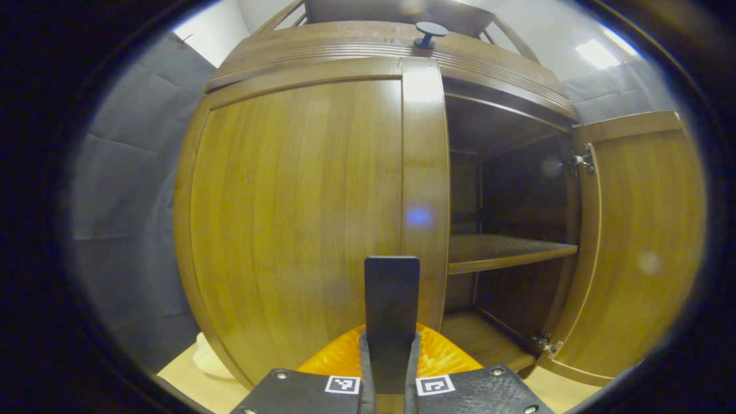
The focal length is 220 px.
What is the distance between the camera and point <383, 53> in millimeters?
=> 184 millimeters
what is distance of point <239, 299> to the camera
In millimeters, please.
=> 148 millimeters
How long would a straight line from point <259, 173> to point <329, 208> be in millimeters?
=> 67 millimeters
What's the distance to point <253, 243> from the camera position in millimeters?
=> 149 millimeters
